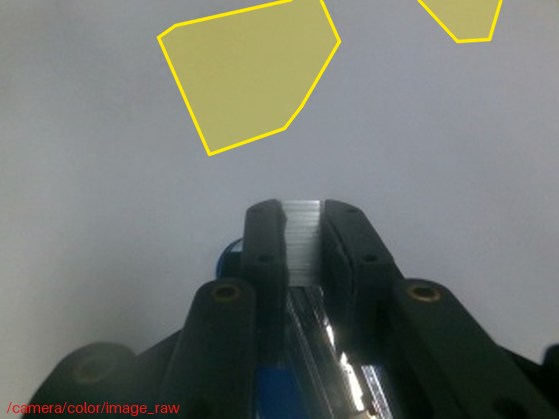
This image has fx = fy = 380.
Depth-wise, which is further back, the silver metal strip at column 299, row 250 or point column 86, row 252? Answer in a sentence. I think point column 86, row 252.
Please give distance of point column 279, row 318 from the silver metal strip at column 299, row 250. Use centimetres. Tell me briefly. ~3.0 centimeters
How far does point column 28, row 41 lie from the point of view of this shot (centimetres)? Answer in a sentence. It's about 21.5 centimeters away.
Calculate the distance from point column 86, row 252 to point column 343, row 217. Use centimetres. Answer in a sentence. The distance is about 12.0 centimeters.
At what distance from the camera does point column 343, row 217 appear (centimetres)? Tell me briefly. Close to 9.5 centimeters.
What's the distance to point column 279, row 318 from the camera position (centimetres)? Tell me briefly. Approximately 7.5 centimeters.
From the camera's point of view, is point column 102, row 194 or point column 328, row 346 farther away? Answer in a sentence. The more distant is point column 102, row 194.
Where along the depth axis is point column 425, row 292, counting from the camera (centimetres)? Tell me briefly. 7.1 centimeters from the camera.
